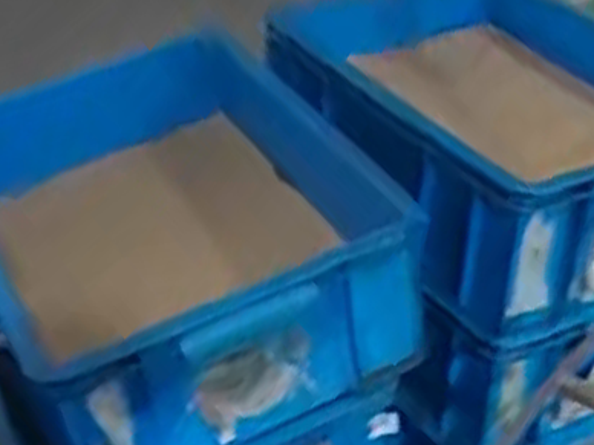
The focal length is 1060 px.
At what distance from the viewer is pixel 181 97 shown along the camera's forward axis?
1107 millimetres

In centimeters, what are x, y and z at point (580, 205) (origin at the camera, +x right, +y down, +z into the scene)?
(21.4, -1.3, 79.5)

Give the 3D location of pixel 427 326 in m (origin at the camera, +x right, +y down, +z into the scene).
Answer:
(0.113, 0.090, 0.912)

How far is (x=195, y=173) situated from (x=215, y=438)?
1.127 feet

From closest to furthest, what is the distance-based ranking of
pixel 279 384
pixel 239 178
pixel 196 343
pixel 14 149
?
pixel 196 343 → pixel 279 384 → pixel 14 149 → pixel 239 178

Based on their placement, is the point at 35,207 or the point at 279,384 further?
the point at 35,207

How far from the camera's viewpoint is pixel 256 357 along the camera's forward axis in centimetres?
78.6

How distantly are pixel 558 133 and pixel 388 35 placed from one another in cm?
21.2

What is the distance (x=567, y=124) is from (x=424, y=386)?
27.6 cm

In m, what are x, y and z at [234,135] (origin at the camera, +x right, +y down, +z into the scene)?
(-0.063, -0.089, 1.084)

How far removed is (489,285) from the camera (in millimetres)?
836

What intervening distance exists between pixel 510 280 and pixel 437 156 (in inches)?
4.40

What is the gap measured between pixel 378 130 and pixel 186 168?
26.6 cm

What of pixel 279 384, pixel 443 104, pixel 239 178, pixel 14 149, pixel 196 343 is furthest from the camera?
pixel 239 178

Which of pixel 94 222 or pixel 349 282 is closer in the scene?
pixel 349 282

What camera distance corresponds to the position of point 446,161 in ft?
2.696

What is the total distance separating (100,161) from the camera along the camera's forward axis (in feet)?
3.364

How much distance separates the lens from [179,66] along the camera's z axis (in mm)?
1089

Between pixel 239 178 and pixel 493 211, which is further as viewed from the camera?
pixel 239 178

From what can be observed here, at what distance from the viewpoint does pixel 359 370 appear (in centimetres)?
84.6

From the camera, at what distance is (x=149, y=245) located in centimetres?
109.1

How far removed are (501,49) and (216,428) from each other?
18.44 inches

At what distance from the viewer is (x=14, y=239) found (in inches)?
38.50
